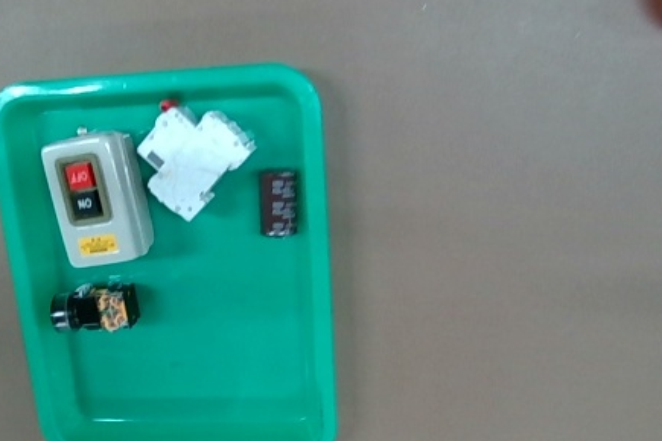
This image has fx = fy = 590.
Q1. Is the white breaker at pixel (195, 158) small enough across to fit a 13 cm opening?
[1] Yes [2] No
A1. 1

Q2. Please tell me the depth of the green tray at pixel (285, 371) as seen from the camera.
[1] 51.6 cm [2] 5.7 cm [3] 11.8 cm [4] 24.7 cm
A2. 1

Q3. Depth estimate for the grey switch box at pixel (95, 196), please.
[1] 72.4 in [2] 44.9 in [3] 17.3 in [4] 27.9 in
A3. 3

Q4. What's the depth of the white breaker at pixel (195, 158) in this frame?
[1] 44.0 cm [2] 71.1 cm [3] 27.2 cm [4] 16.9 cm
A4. 1

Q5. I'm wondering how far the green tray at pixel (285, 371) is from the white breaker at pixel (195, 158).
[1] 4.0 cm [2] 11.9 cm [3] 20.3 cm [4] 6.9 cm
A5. 3

